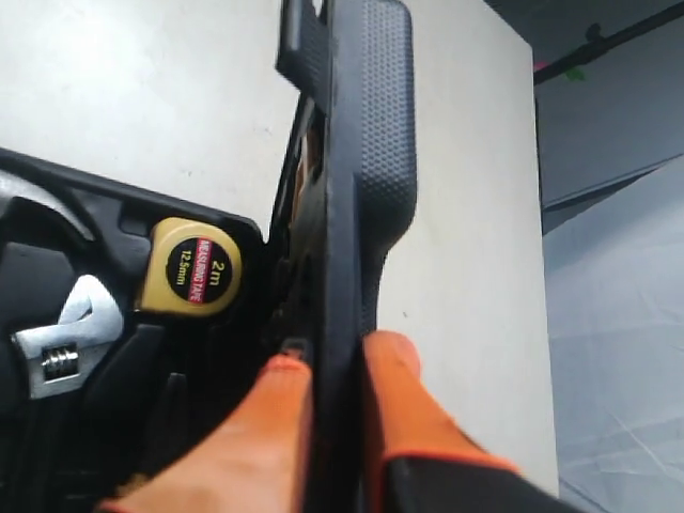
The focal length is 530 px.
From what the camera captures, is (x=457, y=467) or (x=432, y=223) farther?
(x=432, y=223)

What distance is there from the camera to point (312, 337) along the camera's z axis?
0.12 metres

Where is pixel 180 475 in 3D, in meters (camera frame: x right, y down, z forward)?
(-0.020, 0.030, 0.066)

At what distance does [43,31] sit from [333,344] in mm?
335

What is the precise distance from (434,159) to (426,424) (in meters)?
0.52

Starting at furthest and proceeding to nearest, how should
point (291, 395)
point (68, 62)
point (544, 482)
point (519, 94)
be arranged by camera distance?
1. point (519, 94)
2. point (544, 482)
3. point (68, 62)
4. point (291, 395)

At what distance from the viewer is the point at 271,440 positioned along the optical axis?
0.08 m

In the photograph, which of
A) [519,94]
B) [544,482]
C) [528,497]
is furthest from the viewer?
[519,94]

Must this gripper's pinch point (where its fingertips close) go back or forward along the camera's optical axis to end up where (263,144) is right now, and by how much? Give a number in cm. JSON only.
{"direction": "forward", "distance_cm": 31.2}

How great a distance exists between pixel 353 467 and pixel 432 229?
456 mm

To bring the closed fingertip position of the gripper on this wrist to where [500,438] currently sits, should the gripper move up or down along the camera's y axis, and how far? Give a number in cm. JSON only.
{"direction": "down", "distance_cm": 17.1}

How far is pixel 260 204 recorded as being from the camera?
41.3 cm

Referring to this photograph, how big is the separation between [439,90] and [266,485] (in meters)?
0.62

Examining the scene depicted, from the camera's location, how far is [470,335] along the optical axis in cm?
54.2

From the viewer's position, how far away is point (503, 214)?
2.135ft

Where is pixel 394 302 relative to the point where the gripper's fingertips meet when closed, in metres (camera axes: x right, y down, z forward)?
(0.050, 0.032, 0.362)

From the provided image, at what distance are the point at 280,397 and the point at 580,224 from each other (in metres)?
0.74

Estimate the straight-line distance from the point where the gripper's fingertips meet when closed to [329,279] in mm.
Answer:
23

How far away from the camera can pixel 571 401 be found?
65.9 centimetres

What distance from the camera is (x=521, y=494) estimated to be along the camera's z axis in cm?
6.4

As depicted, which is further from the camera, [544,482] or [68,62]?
[544,482]

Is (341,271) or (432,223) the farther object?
(432,223)

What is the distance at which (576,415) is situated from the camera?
648 mm

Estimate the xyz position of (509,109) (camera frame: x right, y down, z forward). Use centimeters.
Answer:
(23.5, -17.3, 73.7)

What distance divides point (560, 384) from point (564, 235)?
0.690 ft

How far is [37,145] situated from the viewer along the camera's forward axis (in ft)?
1.03

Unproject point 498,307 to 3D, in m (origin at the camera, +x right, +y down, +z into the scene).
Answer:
(0.176, 0.082, 0.588)
